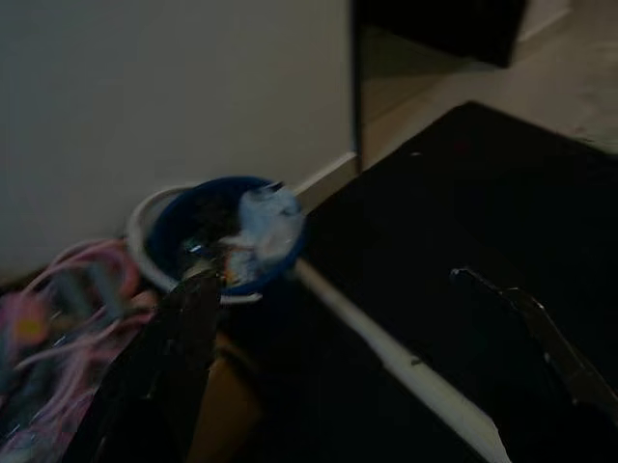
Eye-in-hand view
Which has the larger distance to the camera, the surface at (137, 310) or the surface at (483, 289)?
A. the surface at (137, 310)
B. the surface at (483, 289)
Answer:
A.
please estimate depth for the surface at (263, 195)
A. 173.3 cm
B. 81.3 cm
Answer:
B.
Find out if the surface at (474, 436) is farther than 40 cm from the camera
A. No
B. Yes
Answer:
B.
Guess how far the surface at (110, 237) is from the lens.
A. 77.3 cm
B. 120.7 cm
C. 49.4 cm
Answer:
A.
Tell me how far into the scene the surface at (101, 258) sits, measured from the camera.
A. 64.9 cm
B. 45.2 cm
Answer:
A.
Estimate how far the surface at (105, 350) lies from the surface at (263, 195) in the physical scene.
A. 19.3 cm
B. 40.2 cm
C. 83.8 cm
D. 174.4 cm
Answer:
B.
